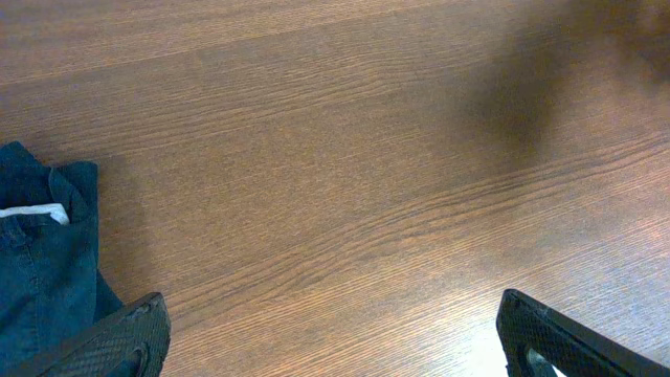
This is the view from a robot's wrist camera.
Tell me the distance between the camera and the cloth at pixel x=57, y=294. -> 23.2 cm
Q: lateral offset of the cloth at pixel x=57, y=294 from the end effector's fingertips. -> left 19.2 cm
